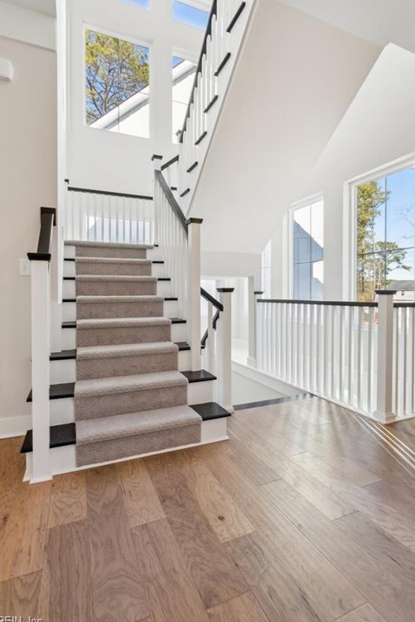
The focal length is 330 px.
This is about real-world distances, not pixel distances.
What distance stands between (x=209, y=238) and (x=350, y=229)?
169cm

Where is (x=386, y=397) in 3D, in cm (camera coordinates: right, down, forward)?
(133, 64, 247)

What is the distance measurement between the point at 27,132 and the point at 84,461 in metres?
2.13

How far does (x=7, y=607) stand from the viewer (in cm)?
103

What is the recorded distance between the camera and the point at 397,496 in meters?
1.55

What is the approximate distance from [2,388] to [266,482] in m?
1.84

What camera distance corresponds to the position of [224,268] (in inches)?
160

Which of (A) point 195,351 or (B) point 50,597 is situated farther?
(A) point 195,351

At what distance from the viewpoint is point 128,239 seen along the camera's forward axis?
458 cm

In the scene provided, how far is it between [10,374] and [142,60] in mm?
5015

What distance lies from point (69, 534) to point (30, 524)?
0.20m

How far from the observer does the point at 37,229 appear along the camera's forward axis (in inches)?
89.8

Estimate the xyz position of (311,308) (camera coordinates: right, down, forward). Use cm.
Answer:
(103, -3, 329)

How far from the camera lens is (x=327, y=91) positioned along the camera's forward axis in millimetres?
2743

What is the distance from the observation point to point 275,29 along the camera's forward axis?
7.40ft

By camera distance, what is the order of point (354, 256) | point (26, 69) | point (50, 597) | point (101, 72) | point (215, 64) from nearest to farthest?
1. point (50, 597)
2. point (26, 69)
3. point (215, 64)
4. point (354, 256)
5. point (101, 72)

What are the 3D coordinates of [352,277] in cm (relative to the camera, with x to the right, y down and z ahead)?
(172, -40, 394)

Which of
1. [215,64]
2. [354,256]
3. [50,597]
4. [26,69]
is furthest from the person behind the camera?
[354,256]

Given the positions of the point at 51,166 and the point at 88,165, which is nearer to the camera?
the point at 51,166

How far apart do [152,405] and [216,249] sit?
7.63 ft

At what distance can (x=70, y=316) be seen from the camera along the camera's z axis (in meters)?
2.68

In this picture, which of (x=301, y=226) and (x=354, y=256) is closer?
(x=354, y=256)

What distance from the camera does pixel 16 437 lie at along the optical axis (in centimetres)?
226
